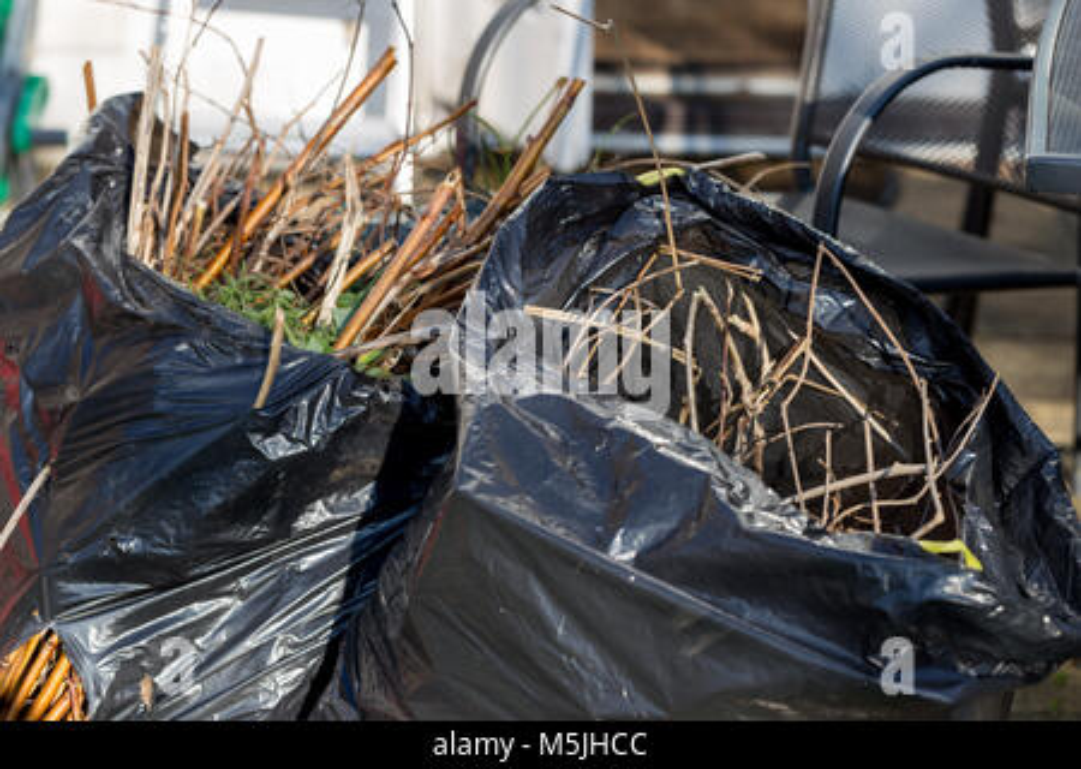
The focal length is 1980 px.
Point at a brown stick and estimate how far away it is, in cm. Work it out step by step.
Position in the image: (301, 162)
Edges: (198, 287), (392, 49)
Apparent size = sqrt((392 - 198)^2 + (287 - 49)^2) = 307 px
True size ≈ 27.6 cm
Depth = focal length * true size / apparent size = 1980 * 27.6 / 307 = 178.0 cm
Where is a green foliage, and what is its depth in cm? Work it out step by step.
Position in the image: (294, 311)
Edges: (214, 284), (380, 352)
Apparent size = sqrt((380 - 214)^2 + (352 - 284)^2) = 179 px
True size ≈ 15.6 cm
Depth = focal length * true size / apparent size = 1980 * 15.6 / 179 = 172.6 cm
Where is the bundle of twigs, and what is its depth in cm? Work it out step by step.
Position in the image: (791, 395)
Edges: (594, 289), (959, 501)
Apparent size = sqrt((959 - 594)^2 + (501 - 289)^2) = 422 px
True size ≈ 35.0 cm
Depth = focal length * true size / apparent size = 1980 * 35.0 / 422 = 164.2 cm
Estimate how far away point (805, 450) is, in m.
1.661
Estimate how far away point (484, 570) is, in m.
1.420
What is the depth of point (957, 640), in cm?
141.0
